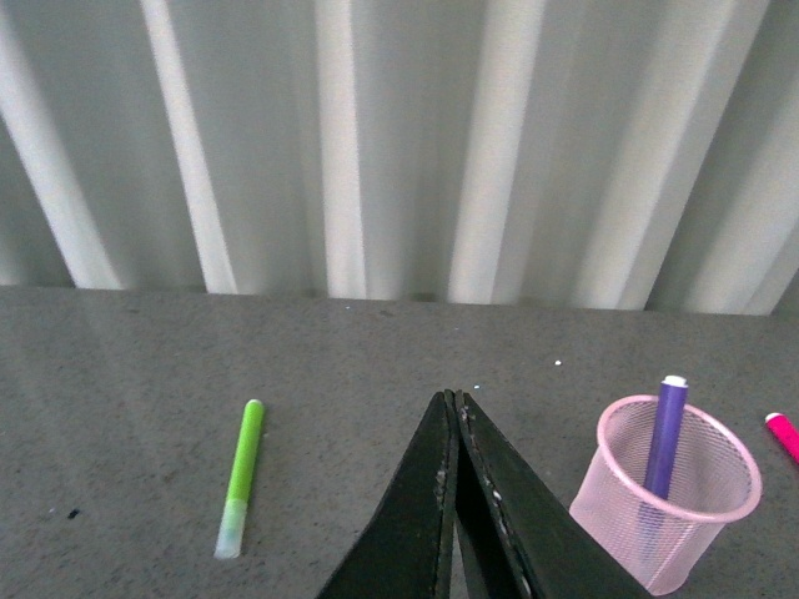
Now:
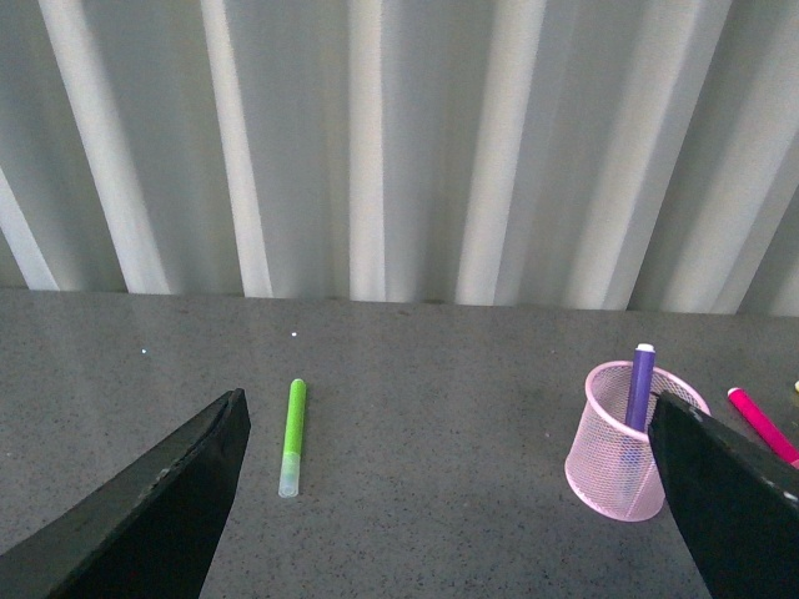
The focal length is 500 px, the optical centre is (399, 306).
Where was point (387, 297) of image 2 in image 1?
[369, 294]
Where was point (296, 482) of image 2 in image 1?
[238, 539]
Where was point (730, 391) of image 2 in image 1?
[769, 416]
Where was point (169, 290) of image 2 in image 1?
[119, 284]
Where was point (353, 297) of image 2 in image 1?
[331, 293]
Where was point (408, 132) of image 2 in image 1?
[389, 102]
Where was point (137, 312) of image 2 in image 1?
[80, 312]
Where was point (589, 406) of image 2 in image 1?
[601, 456]
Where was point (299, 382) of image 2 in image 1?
[254, 404]
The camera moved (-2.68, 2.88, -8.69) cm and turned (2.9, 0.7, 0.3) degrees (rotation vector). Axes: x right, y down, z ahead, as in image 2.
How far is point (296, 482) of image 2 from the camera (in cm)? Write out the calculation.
In image 1: (238, 539)
Lens distortion: small
With the camera's turn undone = (238, 539) rotated by (-2.9, -0.7, -0.3) degrees = (228, 573)
Parallax in y = 573 - 482 = 91 px
Pixels from centre = 573 - 306 = 267 px
Depth = (focal length * move down - pixels from centre * move ahead) / parallax = (500 * 2.88 - 267 * (-8.69)) / 91 = (1440 - (-2320.23)) / 91 = 3760.23 / 91 = 41.3 cm
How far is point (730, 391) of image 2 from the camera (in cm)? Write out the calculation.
In image 1: (769, 416)
Lens distortion: small
With the camera's turn undone = (769, 416) rotated by (-2.9, -0.7, -0.3) degrees = (765, 440)
Parallax in y = 440 - 391 = 49 px
Pixels from centre = 440 - 306 = 134 px
Depth = (focal length * move down - pixels from centre * move ahead) / parallax = (500 * 2.88 - 134 * (-8.69)) / 49 = (1440 - (-1164.46)) / 49 = 2604.46 / 49 = 53.2 cm
